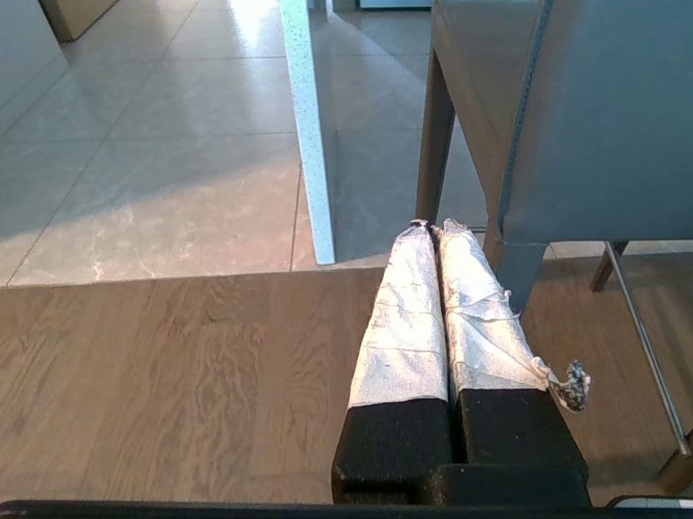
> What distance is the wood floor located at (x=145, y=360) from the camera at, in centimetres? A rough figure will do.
roughly 93 cm
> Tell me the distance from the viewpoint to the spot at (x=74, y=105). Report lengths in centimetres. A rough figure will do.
roughly 169 cm
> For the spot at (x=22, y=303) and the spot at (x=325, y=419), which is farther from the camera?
the spot at (x=22, y=303)
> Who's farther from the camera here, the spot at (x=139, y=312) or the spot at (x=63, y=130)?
the spot at (x=63, y=130)
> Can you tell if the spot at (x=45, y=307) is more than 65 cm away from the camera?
yes
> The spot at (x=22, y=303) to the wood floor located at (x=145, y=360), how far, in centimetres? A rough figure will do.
roughly 35 cm
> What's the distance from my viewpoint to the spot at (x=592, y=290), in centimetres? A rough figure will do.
roughly 98 cm
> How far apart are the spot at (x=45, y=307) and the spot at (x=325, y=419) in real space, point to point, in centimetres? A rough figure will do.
roughly 66 cm
